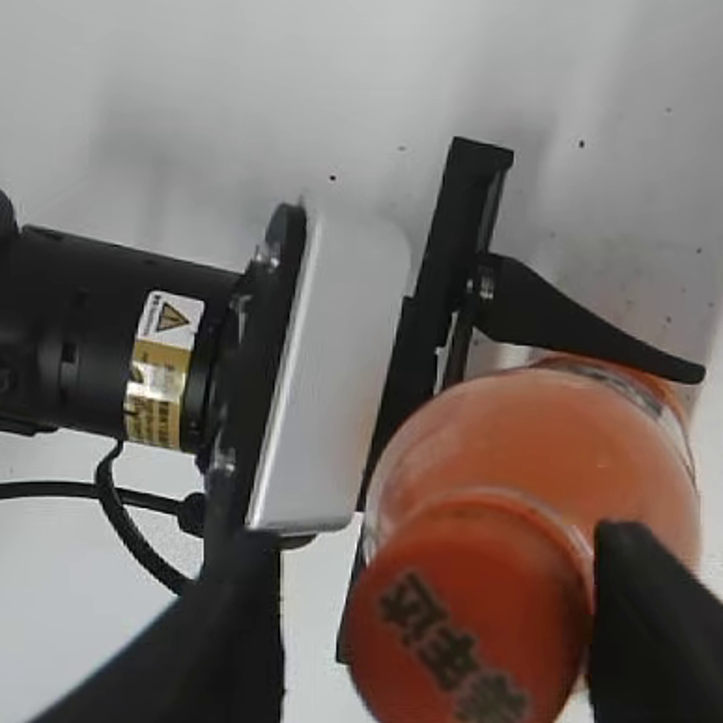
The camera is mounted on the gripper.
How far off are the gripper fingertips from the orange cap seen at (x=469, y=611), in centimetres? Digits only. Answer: 1.5
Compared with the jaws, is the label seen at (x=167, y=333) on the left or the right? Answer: left
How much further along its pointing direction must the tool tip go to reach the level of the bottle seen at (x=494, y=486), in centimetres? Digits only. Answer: 0.8
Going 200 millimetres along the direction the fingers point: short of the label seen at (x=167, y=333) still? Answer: No
